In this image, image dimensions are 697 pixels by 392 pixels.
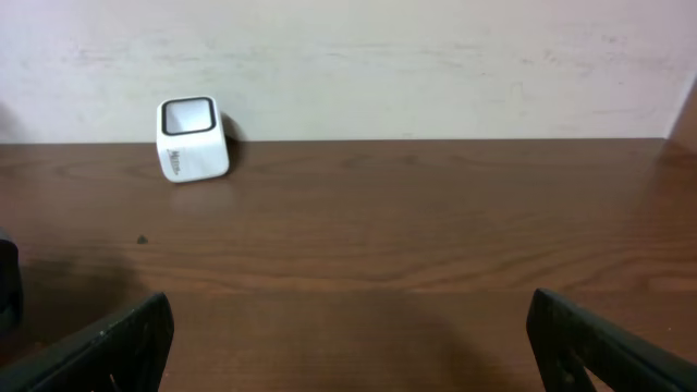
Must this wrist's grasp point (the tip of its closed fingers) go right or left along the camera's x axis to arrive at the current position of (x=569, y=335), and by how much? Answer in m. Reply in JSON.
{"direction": "right", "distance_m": 0.050}

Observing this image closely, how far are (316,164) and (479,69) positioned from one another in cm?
29.9

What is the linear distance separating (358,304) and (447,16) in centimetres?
43.9

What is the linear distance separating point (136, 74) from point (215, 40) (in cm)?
14.5

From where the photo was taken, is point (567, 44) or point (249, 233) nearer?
point (249, 233)

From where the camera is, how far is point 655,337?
27.3 centimetres

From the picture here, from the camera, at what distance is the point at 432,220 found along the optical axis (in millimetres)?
409

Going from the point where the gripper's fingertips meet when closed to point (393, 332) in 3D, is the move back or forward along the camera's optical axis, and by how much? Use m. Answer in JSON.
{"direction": "forward", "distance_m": 0.186}

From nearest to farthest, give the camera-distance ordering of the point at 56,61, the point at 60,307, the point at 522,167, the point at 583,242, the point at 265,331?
the point at 265,331
the point at 60,307
the point at 583,242
the point at 522,167
the point at 56,61

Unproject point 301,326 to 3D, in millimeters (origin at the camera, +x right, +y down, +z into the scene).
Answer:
(-36, 107, 287)

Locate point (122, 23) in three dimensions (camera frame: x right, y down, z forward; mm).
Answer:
(-336, -258, 527)

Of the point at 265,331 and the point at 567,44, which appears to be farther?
the point at 567,44

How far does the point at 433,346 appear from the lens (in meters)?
0.268

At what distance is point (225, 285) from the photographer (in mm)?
327

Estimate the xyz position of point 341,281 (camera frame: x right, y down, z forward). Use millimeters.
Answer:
(-4, 81, 329)

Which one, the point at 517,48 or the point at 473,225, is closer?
the point at 473,225

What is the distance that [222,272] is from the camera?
341mm

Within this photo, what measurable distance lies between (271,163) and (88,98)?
0.339 meters

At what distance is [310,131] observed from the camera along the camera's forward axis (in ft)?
2.006

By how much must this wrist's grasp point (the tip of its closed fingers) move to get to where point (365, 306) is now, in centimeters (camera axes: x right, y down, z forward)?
(1.7, 6.1, 20.9)

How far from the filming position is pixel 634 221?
1.319 ft

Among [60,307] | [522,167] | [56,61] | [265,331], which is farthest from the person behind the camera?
[56,61]

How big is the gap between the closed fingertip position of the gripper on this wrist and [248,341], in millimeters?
212

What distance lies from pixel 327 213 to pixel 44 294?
283mm

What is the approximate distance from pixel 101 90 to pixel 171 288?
43.5cm

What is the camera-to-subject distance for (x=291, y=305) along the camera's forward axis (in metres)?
0.306

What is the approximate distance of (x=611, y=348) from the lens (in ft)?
0.216
